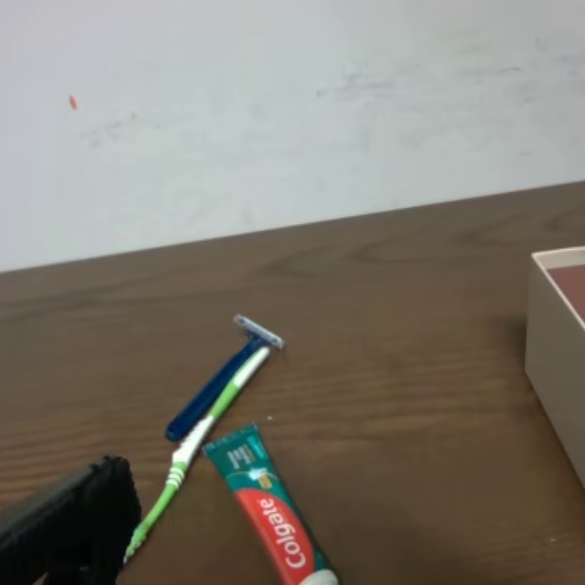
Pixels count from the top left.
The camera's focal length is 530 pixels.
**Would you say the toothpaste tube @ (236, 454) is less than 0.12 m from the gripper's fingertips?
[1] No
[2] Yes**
1

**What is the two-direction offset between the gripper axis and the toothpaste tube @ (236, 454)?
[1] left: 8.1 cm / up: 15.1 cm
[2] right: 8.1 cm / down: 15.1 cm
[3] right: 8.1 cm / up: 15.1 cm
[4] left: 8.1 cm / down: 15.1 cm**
4

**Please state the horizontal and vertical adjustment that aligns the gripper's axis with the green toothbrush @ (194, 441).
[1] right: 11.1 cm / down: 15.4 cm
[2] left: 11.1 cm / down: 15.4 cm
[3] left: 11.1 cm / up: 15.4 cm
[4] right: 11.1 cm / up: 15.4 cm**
2

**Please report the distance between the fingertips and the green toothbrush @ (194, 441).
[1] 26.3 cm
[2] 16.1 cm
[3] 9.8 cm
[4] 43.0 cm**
1

